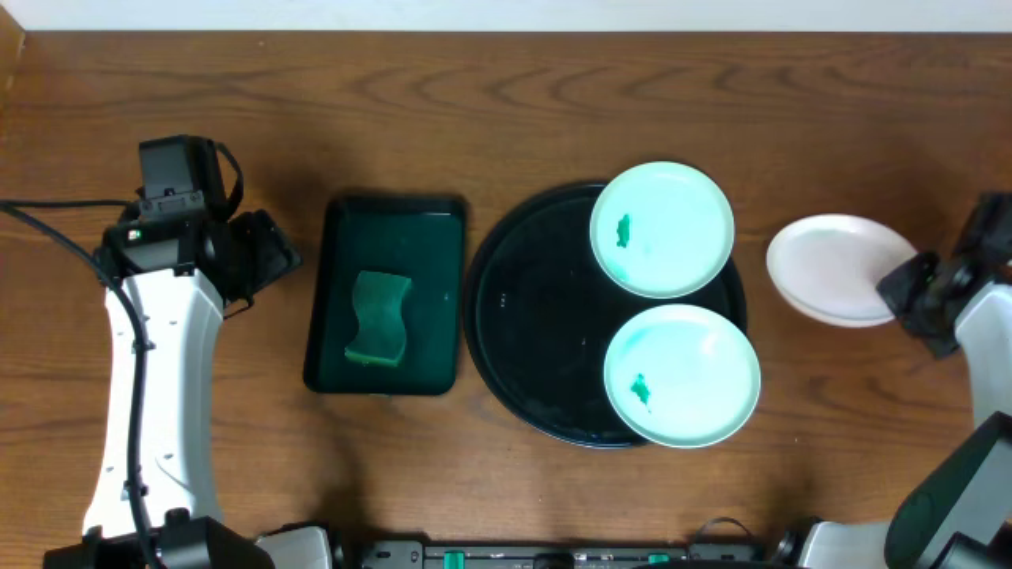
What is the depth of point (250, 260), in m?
0.67
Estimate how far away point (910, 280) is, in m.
0.77
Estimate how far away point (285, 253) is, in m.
0.72
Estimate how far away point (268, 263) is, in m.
0.70
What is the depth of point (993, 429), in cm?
43.2
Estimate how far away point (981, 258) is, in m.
0.60
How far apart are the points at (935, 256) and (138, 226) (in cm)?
75.9
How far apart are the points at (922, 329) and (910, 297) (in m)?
0.04
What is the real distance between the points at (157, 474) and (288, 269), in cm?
32.8
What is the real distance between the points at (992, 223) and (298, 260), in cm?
65.4
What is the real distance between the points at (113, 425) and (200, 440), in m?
0.05
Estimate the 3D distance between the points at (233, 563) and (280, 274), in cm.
33.8
